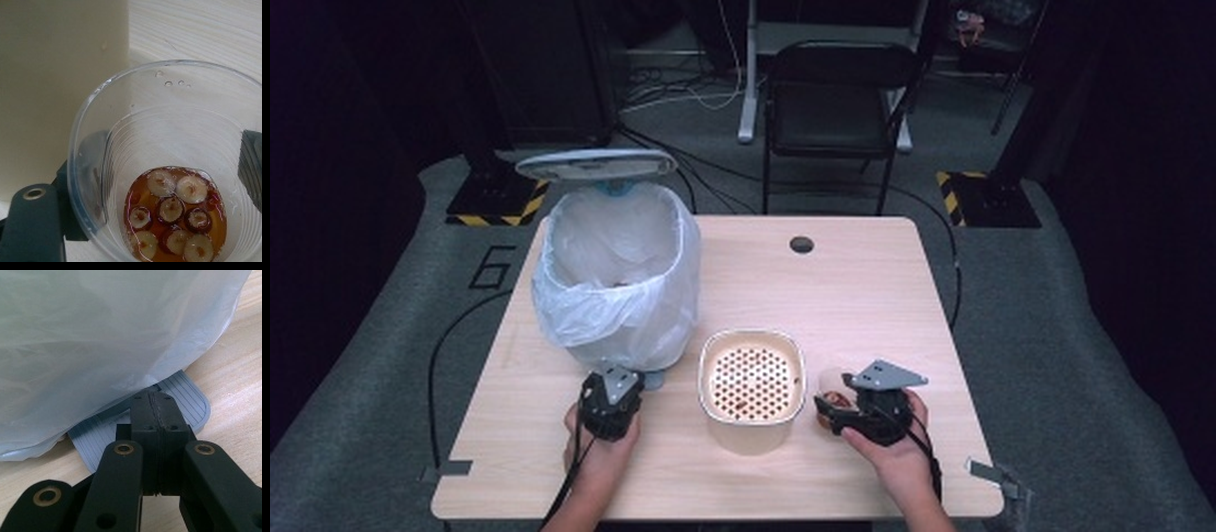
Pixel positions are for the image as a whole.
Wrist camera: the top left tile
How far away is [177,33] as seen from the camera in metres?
0.260

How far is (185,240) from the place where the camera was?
0.282 feet

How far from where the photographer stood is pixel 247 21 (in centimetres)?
26.3

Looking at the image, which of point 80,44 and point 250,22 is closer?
point 80,44

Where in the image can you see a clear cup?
(192, 163)

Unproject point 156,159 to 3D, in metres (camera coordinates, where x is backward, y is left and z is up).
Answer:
(-0.158, -0.017, -0.019)

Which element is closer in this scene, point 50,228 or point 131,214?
point 50,228

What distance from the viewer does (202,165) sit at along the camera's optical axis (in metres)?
0.150

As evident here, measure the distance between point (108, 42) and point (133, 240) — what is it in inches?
3.52

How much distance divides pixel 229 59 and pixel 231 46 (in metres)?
0.022

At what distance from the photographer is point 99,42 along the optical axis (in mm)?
112

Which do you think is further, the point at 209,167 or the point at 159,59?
the point at 159,59

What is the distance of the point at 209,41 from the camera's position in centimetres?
24.7

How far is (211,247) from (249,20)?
271mm

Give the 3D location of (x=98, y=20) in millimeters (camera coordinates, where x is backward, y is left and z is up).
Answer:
(-103, 14, 47)

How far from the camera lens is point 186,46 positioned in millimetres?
244

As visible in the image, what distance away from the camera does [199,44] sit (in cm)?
24.5
